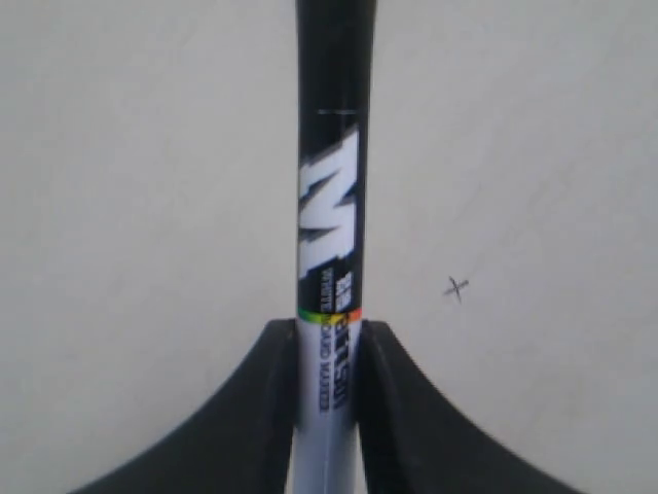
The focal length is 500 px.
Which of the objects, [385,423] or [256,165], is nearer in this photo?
[385,423]

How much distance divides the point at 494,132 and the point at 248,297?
0.120 meters

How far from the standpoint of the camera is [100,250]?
252 millimetres

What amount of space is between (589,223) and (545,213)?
0.013 m

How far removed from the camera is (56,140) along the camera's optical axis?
257mm

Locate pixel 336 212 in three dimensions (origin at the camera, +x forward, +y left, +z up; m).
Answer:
(0.091, -0.002, 0.002)

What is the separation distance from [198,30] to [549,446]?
20.7 centimetres

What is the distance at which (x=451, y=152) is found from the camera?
0.176m

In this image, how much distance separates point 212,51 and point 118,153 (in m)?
0.070

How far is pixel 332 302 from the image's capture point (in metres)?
0.095

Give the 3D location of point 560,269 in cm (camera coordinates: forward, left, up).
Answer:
(16.6, -7.6, -1.5)

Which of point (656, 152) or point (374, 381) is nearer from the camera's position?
point (374, 381)

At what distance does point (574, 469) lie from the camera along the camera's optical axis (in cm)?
17.2

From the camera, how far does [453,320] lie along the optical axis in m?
0.182

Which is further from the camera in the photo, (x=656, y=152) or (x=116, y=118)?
(x=116, y=118)

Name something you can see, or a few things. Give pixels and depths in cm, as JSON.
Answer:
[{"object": "small pencilled cross", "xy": [457, 288], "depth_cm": 18.1}, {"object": "marker", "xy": [331, 206], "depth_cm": 9.0}]

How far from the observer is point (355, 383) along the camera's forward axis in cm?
10.3

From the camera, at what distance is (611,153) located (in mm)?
156
